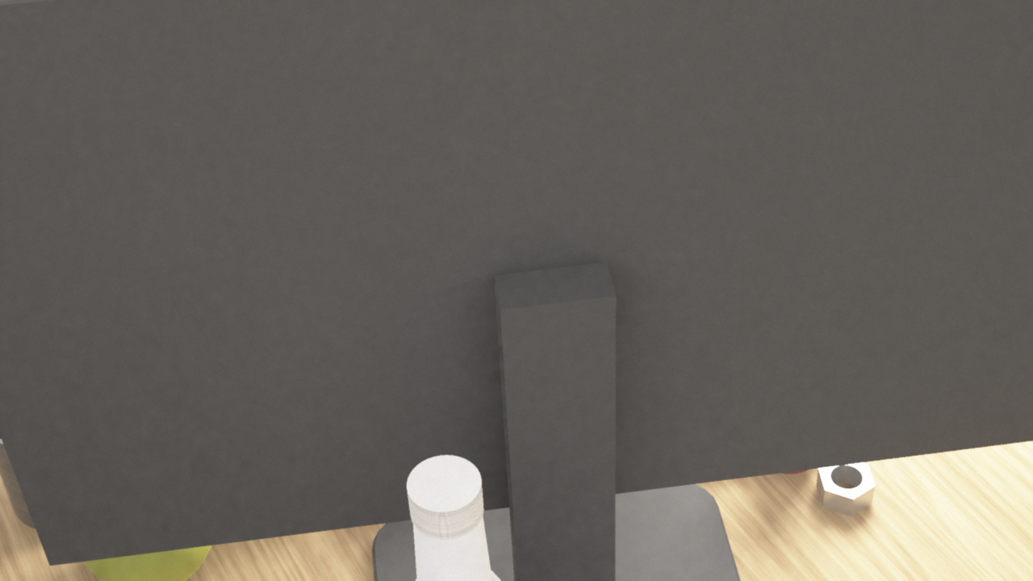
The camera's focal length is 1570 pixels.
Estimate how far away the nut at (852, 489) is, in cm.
98.1
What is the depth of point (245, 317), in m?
0.754
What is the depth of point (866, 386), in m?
0.843
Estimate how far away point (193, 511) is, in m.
0.839
